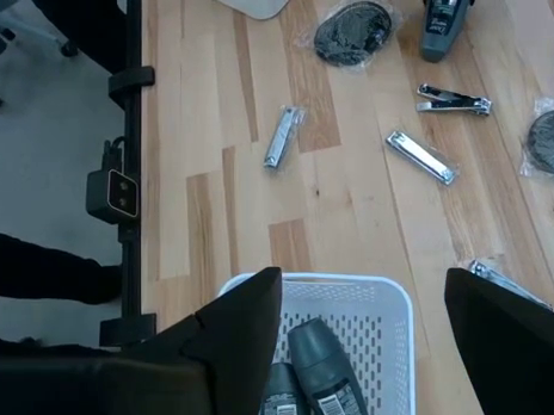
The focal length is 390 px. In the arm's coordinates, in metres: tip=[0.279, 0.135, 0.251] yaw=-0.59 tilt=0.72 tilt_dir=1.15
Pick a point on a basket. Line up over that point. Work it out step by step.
Basket: pixel (316, 283)
Where the gripper would land: (380, 332)
Gap right in the picture ~ -0.049 m
Gap up in the picture ~ 0.036 m
Picture right, in the arm's axes = (cos(yaw), sin(yaw)) = (cos(-0.59), sin(-0.59)) = (0.831, -0.556)
Picture up, in the arm's axes = (-sin(yaw), cos(yaw)) = (0.556, 0.831)
Move = gap right * picture right + gap up * picture up = -0.049 * (0.831, -0.556) + 0.036 * (0.556, 0.831) = (-0.021, 0.057) m
Goal = tip + move = (0.279, 0.135) + (-0.021, 0.057) = (0.258, 0.192) m
Length of the move = sqrt((-0.021)**2 + 0.057**2) = 0.061 m
Lined up before the move (within 0.02 m)? 0.061 >= 0.02, so no
